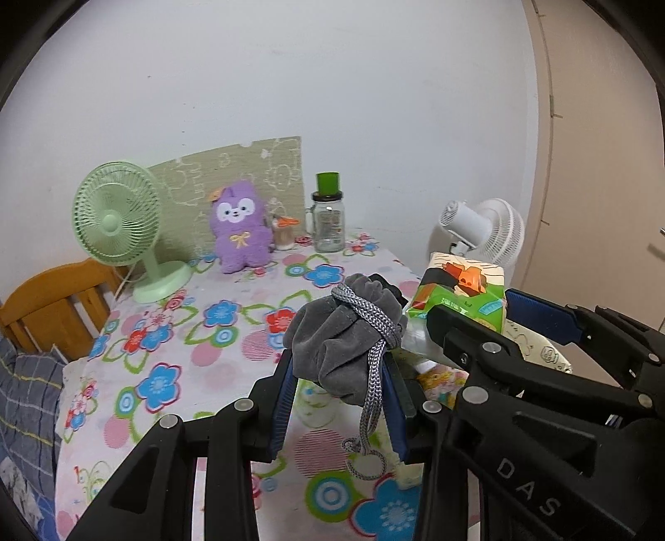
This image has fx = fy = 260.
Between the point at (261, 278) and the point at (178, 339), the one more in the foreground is the point at (178, 339).
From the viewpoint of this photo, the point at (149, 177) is 348 mm away.
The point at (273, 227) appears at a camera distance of 618 mm.
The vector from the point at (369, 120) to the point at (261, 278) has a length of 528 mm.
